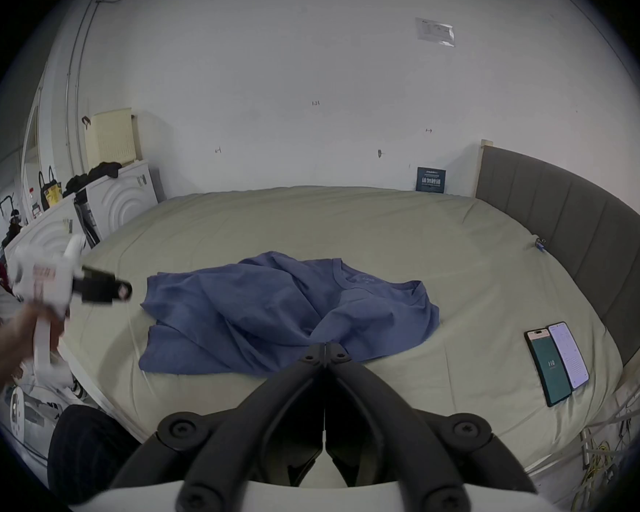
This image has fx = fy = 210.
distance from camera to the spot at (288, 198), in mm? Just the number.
890

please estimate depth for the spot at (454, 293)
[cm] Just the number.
35.7

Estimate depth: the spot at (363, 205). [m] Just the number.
0.767

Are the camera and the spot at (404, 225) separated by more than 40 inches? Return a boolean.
False

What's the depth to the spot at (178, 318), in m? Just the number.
0.319

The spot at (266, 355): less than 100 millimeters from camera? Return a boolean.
False

